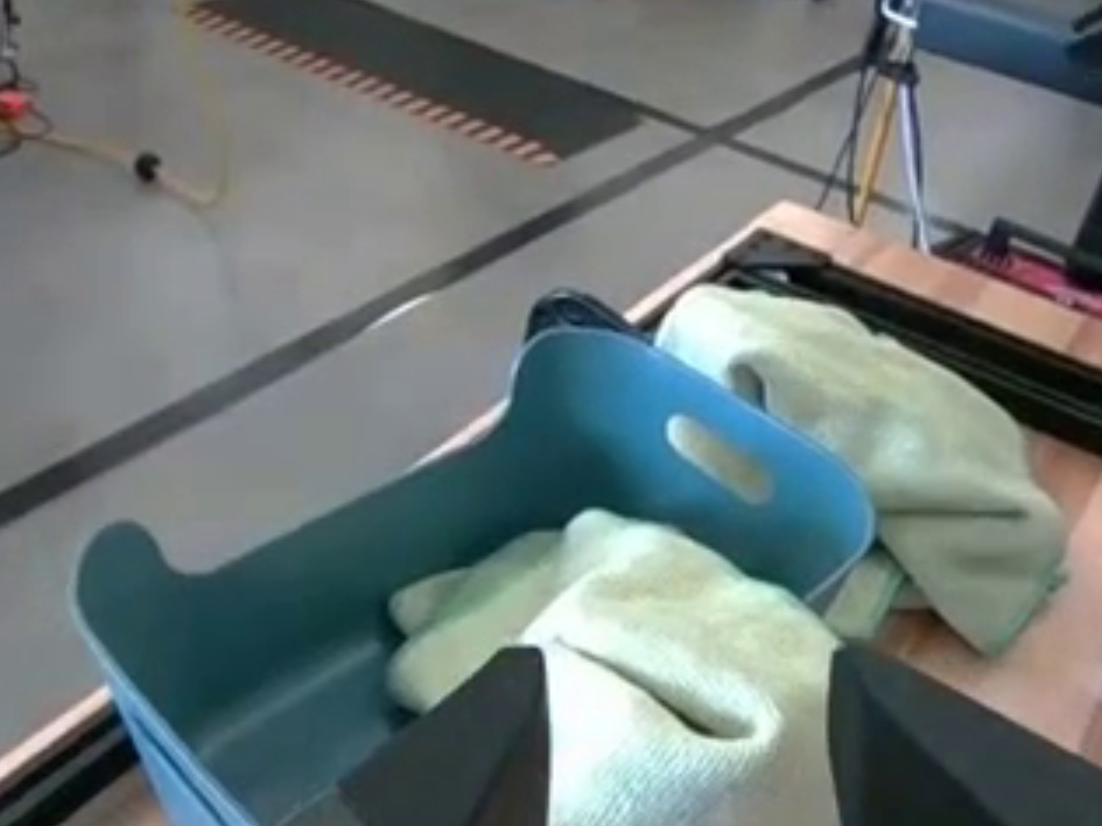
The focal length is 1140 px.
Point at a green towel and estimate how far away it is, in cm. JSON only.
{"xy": [886, 411], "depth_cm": 57.3}
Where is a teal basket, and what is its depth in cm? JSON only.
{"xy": [243, 649], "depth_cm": 46.4}
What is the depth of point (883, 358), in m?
0.651
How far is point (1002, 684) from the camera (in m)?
0.548
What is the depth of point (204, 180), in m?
2.721
